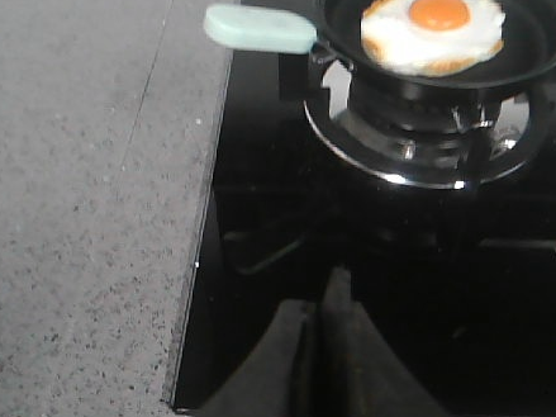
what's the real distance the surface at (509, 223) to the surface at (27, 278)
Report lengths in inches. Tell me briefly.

As the crow flies, the surface at (509, 223) to the surface at (27, 278) is 11.2 in.

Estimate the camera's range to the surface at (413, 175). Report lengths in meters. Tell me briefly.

The surface at (413, 175) has a depth from the camera of 0.394 m.

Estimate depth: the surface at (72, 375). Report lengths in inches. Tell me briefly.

The camera sees the surface at (72, 375) at a depth of 12.6 in.

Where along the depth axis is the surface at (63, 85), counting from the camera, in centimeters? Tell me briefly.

The camera sees the surface at (63, 85) at a depth of 47.2 cm.

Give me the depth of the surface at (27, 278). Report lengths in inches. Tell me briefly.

In camera coordinates, the surface at (27, 278) has a depth of 14.2 in.

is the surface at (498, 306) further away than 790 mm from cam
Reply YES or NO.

NO

